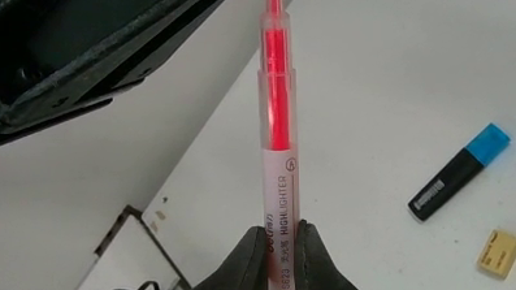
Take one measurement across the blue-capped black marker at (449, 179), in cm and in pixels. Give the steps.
Real size ≈ 10.5 cm
Edges: (412, 213), (503, 131)
Apparent size = sqrt((503 - 412)^2 + (213 - 131)^2) = 122 px
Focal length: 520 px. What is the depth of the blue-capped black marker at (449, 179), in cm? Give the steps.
Depth = focal length * real size / apparent size = 520 * 10.5 / 122 = 44.8 cm
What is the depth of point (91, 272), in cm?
79.4
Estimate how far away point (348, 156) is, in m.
0.560
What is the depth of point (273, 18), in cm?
11.4
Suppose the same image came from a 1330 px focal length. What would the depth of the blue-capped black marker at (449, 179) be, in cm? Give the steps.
Depth = focal length * real size / apparent size = 1330 * 10.5 / 122 = 114.5 cm
